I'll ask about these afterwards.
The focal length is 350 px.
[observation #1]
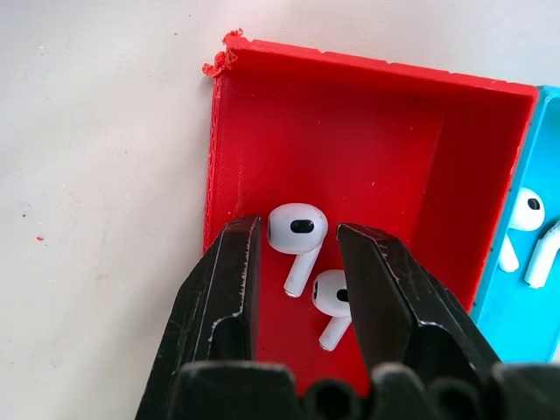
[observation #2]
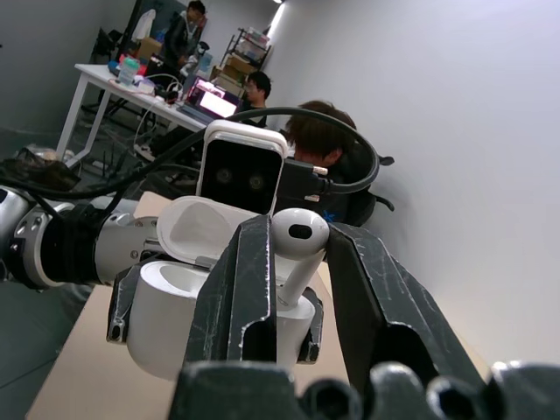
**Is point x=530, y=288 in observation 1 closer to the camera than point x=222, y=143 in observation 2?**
Yes.

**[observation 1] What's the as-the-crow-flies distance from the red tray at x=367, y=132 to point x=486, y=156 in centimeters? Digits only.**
3.4

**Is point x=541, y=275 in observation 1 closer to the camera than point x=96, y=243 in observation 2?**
Yes.

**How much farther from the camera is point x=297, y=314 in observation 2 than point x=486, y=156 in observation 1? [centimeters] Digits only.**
2.4

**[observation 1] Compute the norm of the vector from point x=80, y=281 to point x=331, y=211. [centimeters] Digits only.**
8.3

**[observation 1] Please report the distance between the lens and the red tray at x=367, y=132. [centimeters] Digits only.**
10.8

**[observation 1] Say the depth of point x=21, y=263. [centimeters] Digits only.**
10.4

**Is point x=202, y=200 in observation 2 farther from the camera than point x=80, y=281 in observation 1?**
Yes.

